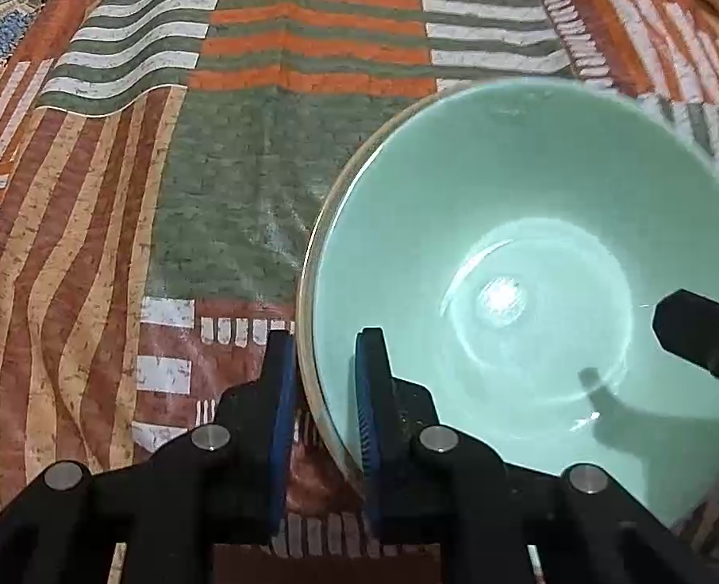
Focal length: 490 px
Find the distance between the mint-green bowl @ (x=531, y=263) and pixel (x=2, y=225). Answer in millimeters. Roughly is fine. Around 214 millimetres.
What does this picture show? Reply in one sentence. A black gripper has its two fingers on either side of the rim of a pale green bowl, which sits on a colourful patterned cloth.
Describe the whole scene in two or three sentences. A glossy mint-coloured bowl rests on a covering patterned with stripes and blocks of green, orange, white, brown and tan. Dark gripper jaws reach in from the bottom of the view, with the bowl's edge between them. Light reflects off the inside of the bowl, and a shadow falls across its lower right.
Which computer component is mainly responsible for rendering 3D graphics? The graphics processor (GPU)
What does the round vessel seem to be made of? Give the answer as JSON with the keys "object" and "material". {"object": "bowl", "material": "glazed ceramic or a similar glossy material"}
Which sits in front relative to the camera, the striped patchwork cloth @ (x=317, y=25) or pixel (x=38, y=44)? The striped patchwork cloth @ (x=317, y=25).
